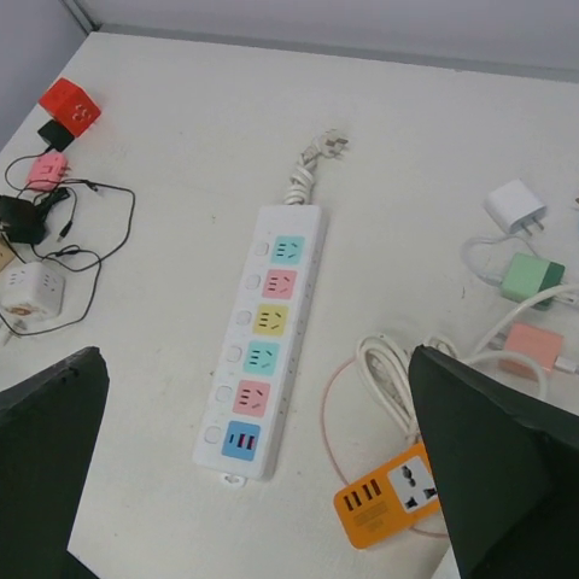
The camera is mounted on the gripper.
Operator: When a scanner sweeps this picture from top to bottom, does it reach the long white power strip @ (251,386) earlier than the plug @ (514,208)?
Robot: no
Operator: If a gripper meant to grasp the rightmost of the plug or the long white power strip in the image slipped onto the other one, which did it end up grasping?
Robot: the long white power strip
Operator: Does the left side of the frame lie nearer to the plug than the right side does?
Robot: no
